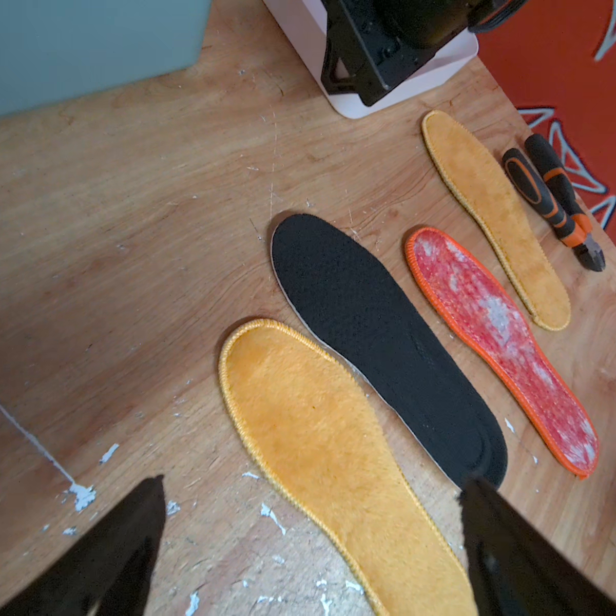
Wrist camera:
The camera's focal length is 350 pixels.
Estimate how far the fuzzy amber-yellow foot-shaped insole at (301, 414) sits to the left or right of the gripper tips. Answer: 0.4 cm left
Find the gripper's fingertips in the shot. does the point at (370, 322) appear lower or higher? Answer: higher
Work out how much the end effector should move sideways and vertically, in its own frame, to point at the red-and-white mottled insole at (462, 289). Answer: 13.2 cm right / 3.9 cm down
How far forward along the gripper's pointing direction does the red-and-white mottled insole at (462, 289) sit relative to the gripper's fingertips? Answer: 20.4 cm
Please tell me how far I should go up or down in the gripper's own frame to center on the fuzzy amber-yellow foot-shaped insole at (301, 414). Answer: 7.1 cm down
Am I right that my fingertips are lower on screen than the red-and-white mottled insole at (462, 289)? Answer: yes
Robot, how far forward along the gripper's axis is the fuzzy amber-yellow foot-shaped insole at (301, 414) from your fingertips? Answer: 10.1 cm
